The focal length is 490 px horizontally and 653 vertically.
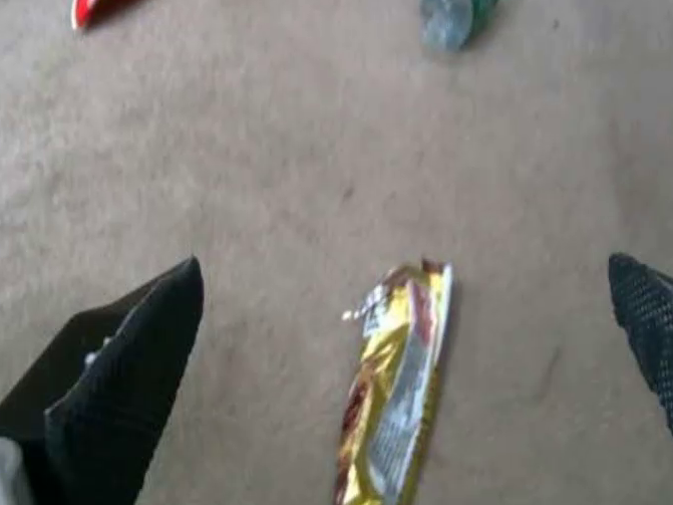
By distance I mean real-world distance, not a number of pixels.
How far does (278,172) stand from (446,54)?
0.19 m

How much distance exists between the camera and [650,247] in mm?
340

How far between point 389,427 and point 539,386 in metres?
0.10

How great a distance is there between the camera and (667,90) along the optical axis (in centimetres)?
40.6

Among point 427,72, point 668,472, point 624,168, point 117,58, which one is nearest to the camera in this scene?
point 668,472

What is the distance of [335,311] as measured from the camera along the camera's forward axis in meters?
0.36

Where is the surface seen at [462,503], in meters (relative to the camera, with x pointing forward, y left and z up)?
(0.284, -0.076, -0.113)

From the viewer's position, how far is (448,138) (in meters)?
0.42

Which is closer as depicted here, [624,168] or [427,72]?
[624,168]

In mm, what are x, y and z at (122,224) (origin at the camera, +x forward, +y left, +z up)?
(437, 185, 18)

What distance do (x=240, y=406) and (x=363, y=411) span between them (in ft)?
0.32

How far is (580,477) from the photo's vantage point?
27.9cm

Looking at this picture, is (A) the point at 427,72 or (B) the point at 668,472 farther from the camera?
(A) the point at 427,72

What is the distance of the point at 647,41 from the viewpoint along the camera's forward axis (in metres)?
0.44

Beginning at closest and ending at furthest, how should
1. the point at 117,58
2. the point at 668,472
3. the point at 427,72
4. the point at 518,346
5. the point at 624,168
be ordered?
the point at 668,472 < the point at 518,346 < the point at 624,168 < the point at 427,72 < the point at 117,58

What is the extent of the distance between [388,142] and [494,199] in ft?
0.34

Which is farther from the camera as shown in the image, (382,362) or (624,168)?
(624,168)

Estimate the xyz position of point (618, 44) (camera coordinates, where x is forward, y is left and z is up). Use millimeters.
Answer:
(443, -267, 147)

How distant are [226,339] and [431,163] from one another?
200 millimetres

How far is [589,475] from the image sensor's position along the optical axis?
278 millimetres

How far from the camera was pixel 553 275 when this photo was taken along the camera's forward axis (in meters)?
0.34

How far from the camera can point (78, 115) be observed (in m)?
0.52

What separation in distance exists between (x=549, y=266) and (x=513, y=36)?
20.8cm
